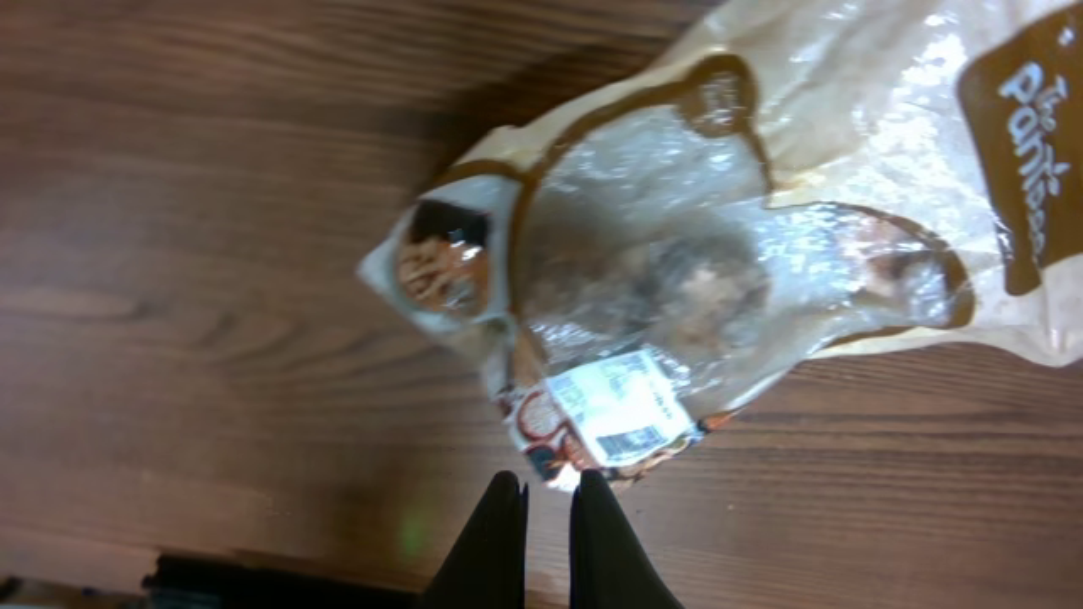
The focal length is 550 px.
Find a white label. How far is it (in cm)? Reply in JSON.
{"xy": [615, 396], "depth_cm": 17.9}
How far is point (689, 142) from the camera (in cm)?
15.9
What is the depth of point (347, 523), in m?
0.308
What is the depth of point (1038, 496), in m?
0.237
